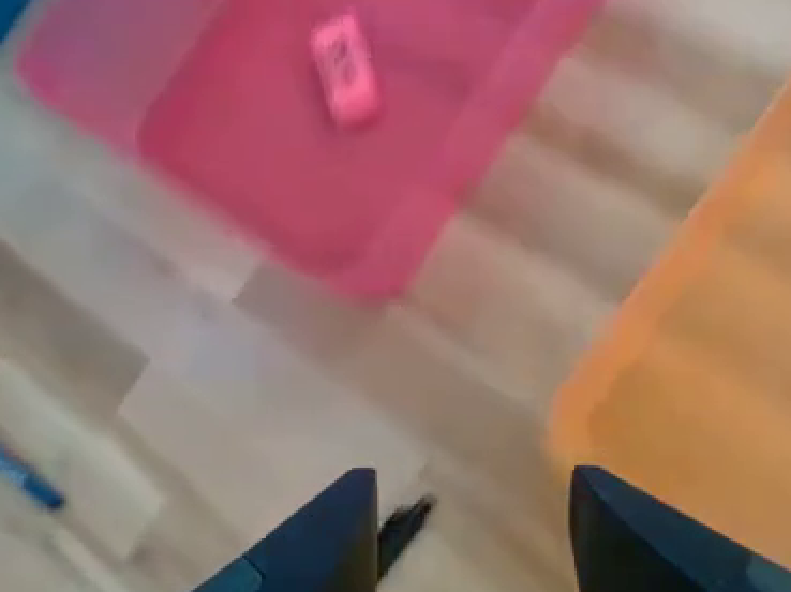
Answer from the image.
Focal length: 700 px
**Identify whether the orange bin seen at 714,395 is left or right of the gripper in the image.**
It's right for the orange bin seen at 714,395.

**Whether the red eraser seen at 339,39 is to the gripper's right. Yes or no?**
no

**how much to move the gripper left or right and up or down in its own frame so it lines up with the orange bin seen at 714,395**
The alignment correction needed for the orange bin seen at 714,395 in gripper coordinates is 10.7 centimetres to the right and 4.8 centimetres down.

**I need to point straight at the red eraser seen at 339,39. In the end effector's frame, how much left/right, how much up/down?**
Move 4.7 centimetres to the left and 9.0 centimetres up.

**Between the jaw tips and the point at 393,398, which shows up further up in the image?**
In the image, the point at 393,398 appears further up.

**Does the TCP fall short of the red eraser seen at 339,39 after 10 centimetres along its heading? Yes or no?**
yes

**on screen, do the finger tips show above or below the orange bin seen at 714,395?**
The finger tips appear below the orange bin seen at 714,395 in the shot.

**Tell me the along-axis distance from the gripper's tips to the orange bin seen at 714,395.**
15.9 centimetres.

